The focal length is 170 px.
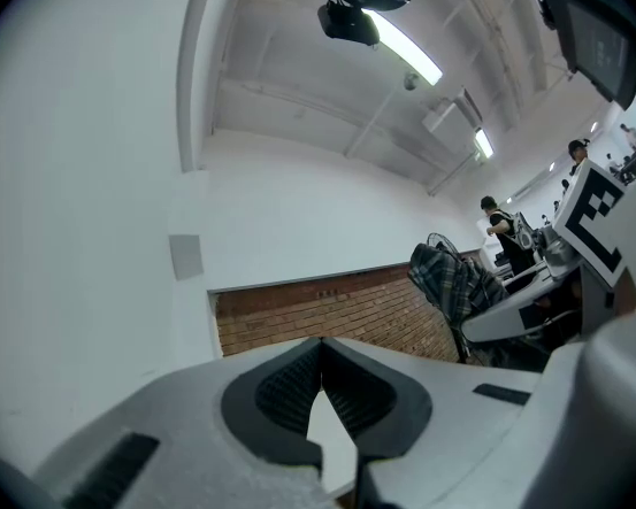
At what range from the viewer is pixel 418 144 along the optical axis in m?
2.446

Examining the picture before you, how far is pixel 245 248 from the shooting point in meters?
1.043

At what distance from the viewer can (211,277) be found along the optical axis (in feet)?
2.883

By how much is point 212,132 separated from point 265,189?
953mm

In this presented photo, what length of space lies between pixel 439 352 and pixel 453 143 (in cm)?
297.4

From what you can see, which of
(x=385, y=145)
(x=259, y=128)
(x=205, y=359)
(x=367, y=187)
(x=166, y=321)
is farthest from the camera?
(x=385, y=145)

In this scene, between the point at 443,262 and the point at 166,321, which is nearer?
the point at 443,262

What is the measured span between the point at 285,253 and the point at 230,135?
59.14 inches

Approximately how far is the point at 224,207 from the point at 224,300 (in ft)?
2.088

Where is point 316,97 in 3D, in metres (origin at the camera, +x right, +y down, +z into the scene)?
(-0.015, -1.800, 1.571)

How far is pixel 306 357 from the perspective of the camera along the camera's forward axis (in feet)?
0.284

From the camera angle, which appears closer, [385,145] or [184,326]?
[184,326]

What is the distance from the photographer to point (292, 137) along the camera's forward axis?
1885 mm

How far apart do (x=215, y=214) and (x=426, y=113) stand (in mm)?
3050

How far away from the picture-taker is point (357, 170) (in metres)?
2.236

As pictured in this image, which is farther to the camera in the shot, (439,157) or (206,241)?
(439,157)

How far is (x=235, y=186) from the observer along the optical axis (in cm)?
123.1

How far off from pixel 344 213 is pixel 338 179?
533 millimetres

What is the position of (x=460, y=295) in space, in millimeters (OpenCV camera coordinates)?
(135, 39, 135)

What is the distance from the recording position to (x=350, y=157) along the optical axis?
2.355 meters

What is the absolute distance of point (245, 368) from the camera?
2.69 inches

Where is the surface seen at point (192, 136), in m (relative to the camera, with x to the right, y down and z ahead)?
(-0.727, -0.688, 0.758)

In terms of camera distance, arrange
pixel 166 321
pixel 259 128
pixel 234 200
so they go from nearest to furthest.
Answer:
pixel 166 321, pixel 234 200, pixel 259 128
